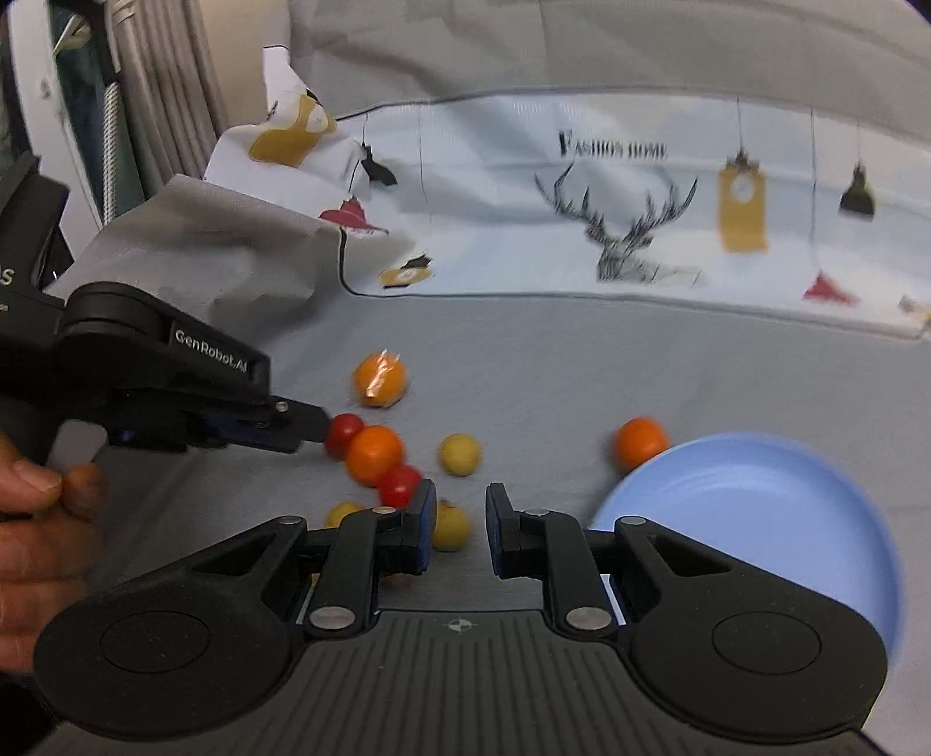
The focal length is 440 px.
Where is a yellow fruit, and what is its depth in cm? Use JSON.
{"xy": [460, 452], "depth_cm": 26.7}
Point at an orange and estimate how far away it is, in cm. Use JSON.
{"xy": [376, 447], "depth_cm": 26.2}
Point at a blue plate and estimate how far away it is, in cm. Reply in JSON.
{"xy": [757, 497], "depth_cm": 21.5}
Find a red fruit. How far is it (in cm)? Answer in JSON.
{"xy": [344, 426], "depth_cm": 28.4}
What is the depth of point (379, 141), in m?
0.46
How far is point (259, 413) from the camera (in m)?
0.17
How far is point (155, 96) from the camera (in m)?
0.55
